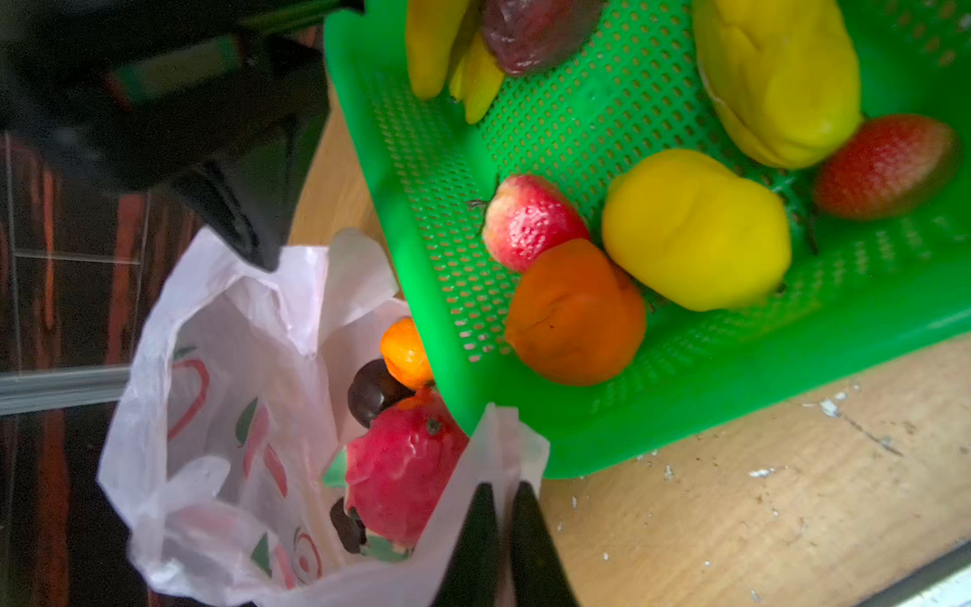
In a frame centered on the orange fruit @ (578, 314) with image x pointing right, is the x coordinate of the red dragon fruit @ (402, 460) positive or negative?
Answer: Negative.
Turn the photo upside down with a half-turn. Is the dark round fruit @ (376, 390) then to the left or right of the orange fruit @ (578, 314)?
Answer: Right.
